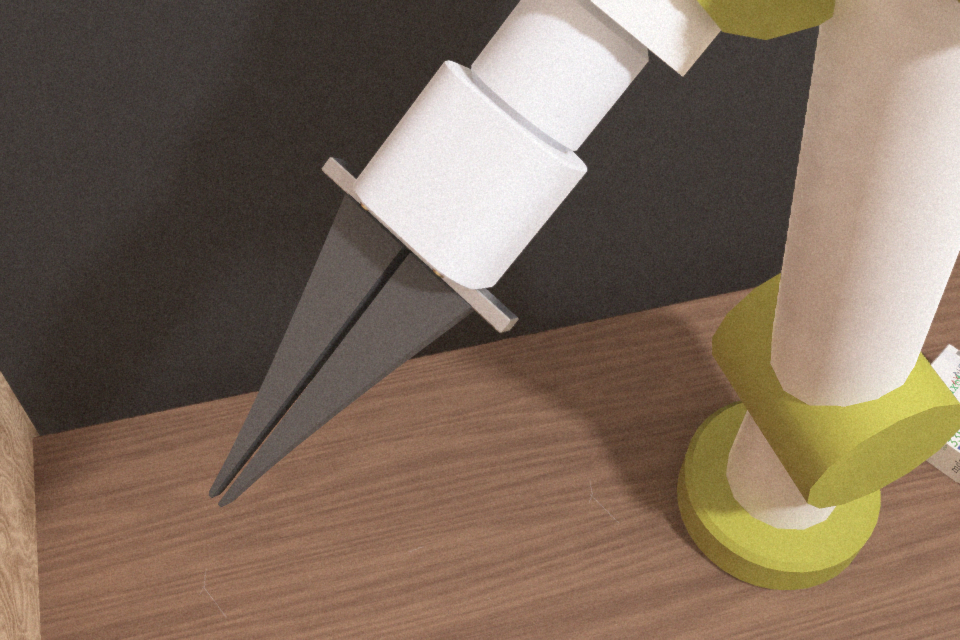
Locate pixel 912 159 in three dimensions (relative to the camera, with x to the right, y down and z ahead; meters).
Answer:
(0.145, -0.054, 0.378)

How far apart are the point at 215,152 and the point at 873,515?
0.44 metres

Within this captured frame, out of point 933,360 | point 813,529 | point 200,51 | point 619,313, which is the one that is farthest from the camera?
point 619,313

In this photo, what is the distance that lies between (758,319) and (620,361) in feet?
0.64

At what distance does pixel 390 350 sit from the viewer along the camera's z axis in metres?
0.39

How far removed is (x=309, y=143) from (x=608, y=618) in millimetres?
327

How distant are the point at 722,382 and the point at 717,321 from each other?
50 mm

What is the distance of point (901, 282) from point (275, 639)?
15.76 inches

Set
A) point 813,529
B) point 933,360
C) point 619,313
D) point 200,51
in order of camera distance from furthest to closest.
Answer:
point 619,313
point 933,360
point 813,529
point 200,51

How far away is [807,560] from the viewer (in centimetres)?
64.2

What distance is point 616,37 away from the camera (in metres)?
0.35

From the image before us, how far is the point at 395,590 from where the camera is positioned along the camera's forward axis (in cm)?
66.3

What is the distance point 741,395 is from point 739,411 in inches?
4.23

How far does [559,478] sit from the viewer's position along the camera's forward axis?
70.7cm

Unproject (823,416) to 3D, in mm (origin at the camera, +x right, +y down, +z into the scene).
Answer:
(165, 46, 539)

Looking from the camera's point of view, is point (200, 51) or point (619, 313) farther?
point (619, 313)

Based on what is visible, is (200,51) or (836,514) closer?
(200,51)

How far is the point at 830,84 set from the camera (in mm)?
379

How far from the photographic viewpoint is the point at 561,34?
0.35 m

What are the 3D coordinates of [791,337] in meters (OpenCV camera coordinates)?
(0.143, 0.008, 0.514)

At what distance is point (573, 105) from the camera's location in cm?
35.6

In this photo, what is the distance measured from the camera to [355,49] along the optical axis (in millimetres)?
606

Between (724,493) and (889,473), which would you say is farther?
(724,493)
